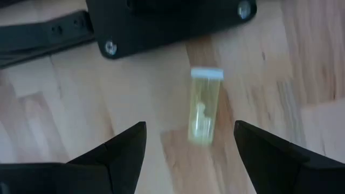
Measured sideways from the fingers, the position of the pale bottle at (205, 106) is 2 centimeters right.
The forward distance from the fingertips along the gripper's pointing direction to the pale bottle at (205, 106) is 6 centimeters.
